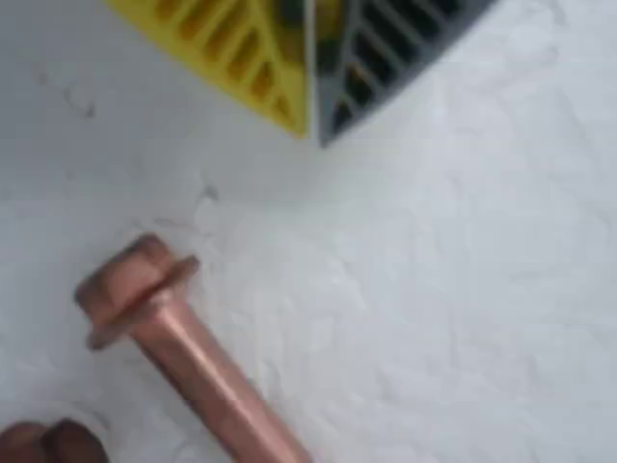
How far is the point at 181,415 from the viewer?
14.5 centimetres

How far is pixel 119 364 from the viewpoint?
148mm

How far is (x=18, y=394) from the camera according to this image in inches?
5.81

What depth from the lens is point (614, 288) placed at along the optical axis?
0.15 m

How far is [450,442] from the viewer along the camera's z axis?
140mm

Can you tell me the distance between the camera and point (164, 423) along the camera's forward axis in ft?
0.47

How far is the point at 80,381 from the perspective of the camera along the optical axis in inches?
5.81

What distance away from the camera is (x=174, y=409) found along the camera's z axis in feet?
0.48

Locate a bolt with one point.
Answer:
(178, 343)
